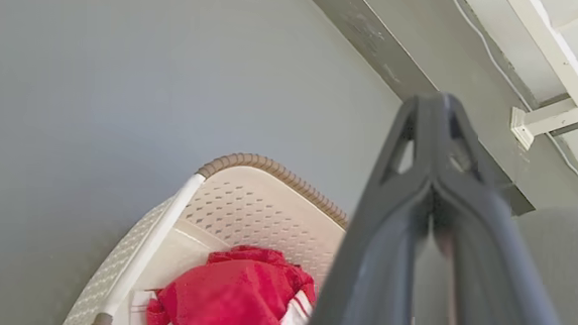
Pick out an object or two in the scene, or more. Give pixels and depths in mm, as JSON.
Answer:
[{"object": "basket", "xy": [227, 209], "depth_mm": 528}]

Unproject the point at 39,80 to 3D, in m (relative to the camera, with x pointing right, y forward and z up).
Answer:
(-0.220, 0.498, 0.077)

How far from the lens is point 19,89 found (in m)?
0.485

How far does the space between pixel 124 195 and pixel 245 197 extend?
0.373 feet

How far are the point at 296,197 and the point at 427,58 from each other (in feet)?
1.454

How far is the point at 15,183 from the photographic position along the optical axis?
1.543 ft

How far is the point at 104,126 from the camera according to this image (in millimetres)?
524

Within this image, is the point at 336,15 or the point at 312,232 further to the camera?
the point at 336,15

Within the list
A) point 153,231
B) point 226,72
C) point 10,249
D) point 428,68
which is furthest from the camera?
point 428,68

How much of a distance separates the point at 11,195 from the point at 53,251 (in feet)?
0.188

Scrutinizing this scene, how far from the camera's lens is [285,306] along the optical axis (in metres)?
0.514

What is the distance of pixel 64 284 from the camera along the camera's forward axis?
47.6cm

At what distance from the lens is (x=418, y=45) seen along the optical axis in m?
0.797

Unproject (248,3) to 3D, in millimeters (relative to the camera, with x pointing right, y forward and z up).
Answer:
(-56, 679, 216)

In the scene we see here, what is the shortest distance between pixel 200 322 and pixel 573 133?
104.7 centimetres

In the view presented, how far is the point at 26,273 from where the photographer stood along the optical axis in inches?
18.19

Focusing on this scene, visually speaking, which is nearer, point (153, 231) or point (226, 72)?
point (153, 231)

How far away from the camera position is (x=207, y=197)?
0.510m
